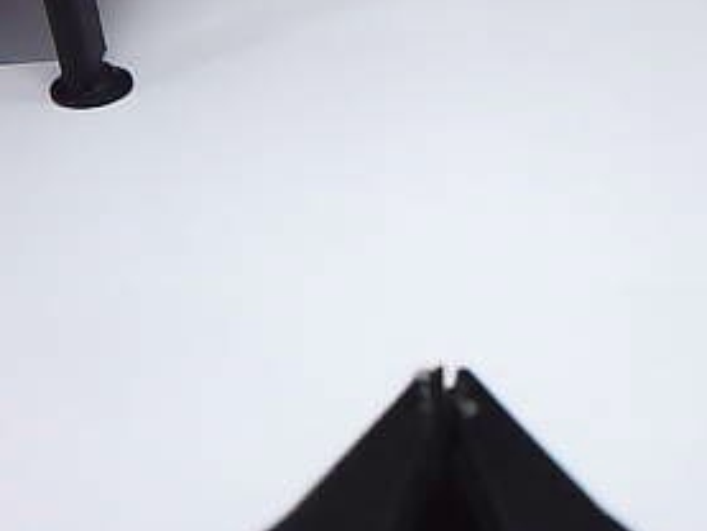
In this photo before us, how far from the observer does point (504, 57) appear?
418mm

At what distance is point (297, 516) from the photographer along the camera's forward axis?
97 millimetres

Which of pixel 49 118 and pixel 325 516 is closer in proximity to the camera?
pixel 325 516

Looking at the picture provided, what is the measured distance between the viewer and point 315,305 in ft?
1.028

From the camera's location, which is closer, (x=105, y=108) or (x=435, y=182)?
(x=435, y=182)

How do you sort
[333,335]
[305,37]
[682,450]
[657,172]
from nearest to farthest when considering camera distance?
[682,450], [333,335], [657,172], [305,37]

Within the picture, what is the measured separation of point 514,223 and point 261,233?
0.242ft

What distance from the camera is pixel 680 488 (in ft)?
0.829

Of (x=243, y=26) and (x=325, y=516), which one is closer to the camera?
(x=325, y=516)

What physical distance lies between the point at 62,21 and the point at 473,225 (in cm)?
16.2

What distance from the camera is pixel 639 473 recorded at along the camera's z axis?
10.12 inches

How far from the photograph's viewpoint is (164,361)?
0.300 m

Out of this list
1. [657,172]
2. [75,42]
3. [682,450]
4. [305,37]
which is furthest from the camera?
[305,37]

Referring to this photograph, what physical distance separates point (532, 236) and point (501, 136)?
57 millimetres

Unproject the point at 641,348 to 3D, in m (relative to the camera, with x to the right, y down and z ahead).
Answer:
(0.072, 0.021, 0.288)

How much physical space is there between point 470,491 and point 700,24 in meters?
0.366

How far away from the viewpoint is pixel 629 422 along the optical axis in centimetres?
26.9

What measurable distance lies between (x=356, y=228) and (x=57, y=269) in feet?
0.277

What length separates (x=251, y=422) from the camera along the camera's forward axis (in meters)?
0.280

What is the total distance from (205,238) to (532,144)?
109 millimetres

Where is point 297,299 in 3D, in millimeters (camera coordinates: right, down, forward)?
(-15, 9, 315)

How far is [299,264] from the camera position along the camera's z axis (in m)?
0.327

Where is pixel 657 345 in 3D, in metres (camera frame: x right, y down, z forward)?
(0.076, 0.020, 0.289)
